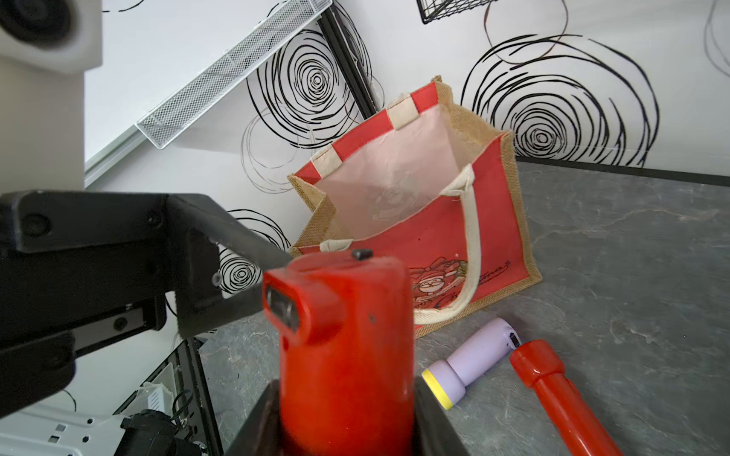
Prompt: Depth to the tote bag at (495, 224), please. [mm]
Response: I'd say 332 millimeters.

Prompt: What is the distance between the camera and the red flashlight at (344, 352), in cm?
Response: The depth is 6.0 centimeters.

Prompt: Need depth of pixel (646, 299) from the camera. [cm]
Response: The camera is 34.5 centimeters from pixel (646, 299).

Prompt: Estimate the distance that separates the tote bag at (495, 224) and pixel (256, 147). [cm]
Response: About 56.4 centimeters.

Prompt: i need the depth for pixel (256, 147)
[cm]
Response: Approximately 67.8 centimeters.

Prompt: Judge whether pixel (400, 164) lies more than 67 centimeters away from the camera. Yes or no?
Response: No.

